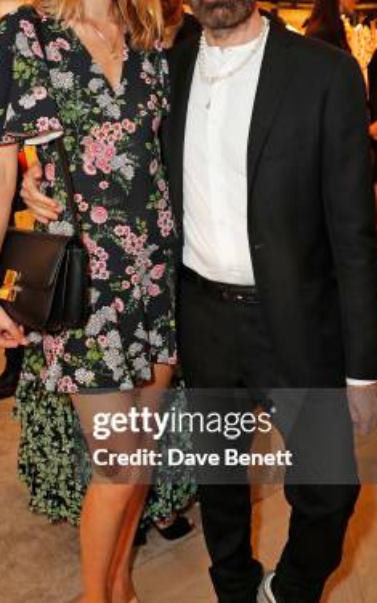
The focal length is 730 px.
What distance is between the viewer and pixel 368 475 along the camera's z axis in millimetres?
2779

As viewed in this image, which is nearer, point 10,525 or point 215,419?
point 215,419

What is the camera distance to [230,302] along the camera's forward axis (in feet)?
5.27

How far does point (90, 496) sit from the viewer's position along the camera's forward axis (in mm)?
1700

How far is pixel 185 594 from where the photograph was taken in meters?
2.15

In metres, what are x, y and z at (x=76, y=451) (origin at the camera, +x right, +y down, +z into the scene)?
(-0.35, 0.47, 2.30)

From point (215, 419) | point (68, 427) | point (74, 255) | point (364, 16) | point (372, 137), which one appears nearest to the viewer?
point (74, 255)

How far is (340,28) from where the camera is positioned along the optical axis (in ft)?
14.8

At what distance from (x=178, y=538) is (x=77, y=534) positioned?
1.09ft

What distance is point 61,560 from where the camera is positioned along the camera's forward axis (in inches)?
90.5

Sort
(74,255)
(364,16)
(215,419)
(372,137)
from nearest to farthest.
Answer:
(74,255), (215,419), (372,137), (364,16)

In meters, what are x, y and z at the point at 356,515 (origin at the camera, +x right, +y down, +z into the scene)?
(0.56, 0.72, 2.51)

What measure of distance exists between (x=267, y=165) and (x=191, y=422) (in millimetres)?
779

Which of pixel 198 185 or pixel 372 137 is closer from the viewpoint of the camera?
pixel 198 185

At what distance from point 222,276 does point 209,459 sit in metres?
0.52

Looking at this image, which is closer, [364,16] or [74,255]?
[74,255]

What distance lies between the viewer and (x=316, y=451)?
1.66m

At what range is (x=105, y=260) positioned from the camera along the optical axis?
1560mm

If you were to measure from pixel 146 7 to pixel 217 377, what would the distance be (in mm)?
853

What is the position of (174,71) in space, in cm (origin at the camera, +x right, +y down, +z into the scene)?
(-3, -52, 165)

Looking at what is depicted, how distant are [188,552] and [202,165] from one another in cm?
133

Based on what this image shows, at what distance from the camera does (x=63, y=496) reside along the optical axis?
2.35 m

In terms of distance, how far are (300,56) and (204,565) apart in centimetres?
155
